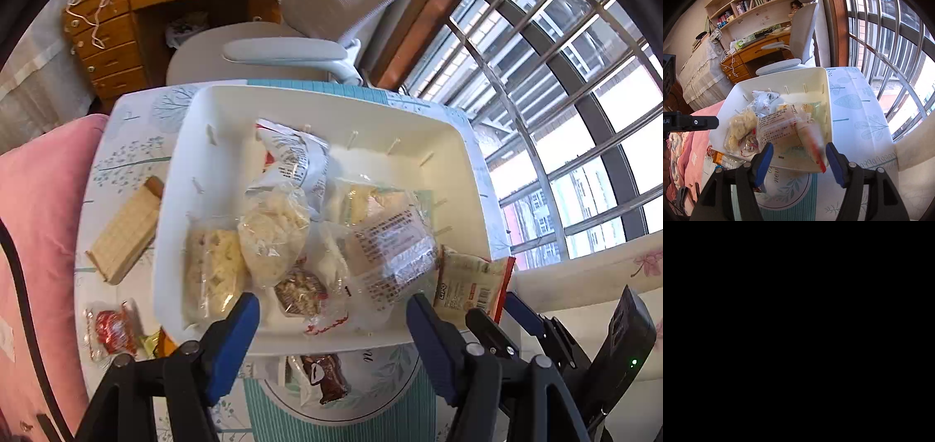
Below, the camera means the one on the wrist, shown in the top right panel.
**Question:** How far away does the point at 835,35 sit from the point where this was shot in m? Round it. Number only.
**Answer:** 0.58

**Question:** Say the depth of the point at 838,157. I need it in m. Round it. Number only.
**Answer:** 0.09

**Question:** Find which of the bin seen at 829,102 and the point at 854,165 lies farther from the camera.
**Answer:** bin seen at 829,102

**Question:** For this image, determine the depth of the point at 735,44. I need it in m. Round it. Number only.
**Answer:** 0.92

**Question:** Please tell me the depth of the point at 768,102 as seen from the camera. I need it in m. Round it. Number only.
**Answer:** 0.30

